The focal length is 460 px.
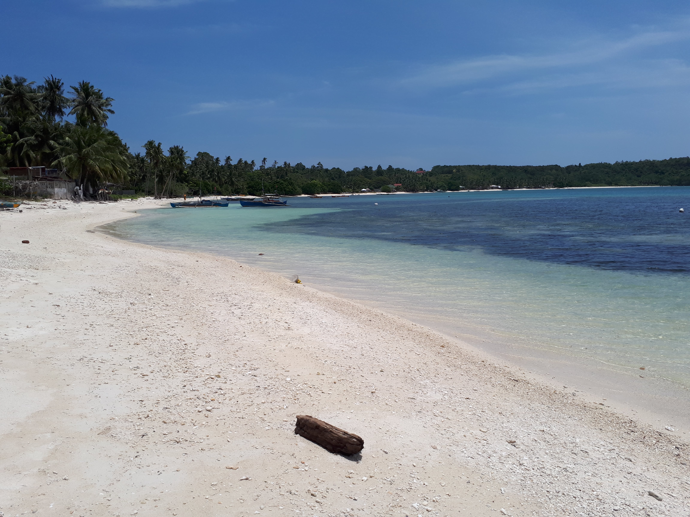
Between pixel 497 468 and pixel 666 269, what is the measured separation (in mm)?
14458

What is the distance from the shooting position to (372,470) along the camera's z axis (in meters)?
3.46

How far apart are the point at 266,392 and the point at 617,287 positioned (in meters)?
10.7

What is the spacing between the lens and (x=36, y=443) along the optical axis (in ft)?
11.1

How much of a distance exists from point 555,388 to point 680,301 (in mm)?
6942

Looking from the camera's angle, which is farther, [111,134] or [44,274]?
[111,134]

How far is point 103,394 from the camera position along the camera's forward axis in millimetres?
4258

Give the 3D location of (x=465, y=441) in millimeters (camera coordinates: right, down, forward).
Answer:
(1063, 1619, 4020)

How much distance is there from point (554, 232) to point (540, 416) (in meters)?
26.4

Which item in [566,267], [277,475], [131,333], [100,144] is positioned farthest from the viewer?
[100,144]

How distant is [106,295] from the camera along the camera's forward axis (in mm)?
8102

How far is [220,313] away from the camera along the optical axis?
7.62 meters

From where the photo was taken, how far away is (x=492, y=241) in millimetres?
24203

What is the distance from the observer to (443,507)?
315cm

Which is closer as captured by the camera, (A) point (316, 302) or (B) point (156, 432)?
(B) point (156, 432)

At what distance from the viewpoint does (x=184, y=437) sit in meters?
3.66

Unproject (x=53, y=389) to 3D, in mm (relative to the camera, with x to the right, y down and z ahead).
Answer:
(-2716, 1223, 4254)

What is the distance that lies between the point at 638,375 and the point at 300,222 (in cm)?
3683

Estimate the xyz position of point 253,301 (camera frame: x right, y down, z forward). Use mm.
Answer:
(-1725, 815, 8633)

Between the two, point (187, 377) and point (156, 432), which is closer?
point (156, 432)

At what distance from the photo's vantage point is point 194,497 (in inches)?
118

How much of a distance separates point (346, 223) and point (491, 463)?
120ft

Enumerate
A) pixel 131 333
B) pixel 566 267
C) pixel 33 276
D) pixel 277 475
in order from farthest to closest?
1. pixel 566 267
2. pixel 33 276
3. pixel 131 333
4. pixel 277 475
